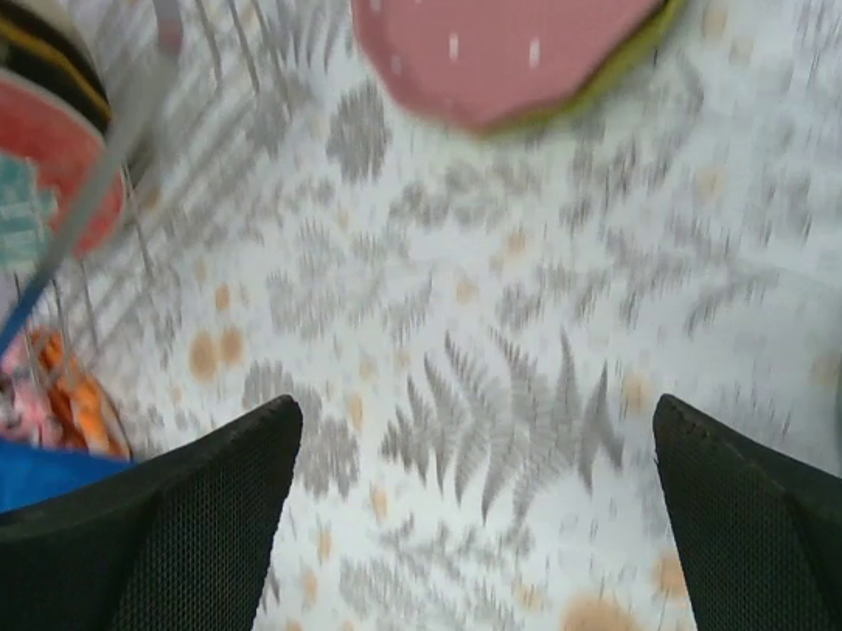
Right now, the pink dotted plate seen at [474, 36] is 0.219 m from the gripper tips.
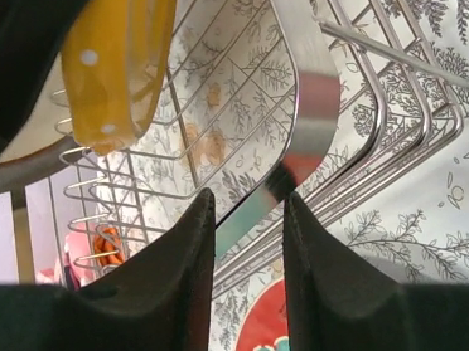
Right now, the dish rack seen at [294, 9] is 0.057 m from the gripper tips.
